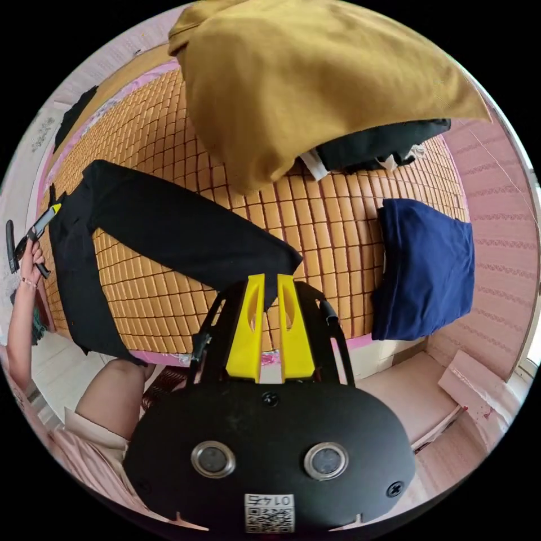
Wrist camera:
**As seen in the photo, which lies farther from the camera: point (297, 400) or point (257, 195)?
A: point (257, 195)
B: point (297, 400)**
A: point (257, 195)

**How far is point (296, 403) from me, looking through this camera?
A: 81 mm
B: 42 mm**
B: 42 mm

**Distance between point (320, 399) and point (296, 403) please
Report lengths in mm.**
8 mm

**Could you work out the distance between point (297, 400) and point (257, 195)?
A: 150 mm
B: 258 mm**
B: 258 mm

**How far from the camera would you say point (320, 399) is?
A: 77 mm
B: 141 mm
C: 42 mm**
C: 42 mm

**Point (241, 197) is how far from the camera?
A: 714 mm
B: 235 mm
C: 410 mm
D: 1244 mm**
B: 235 mm

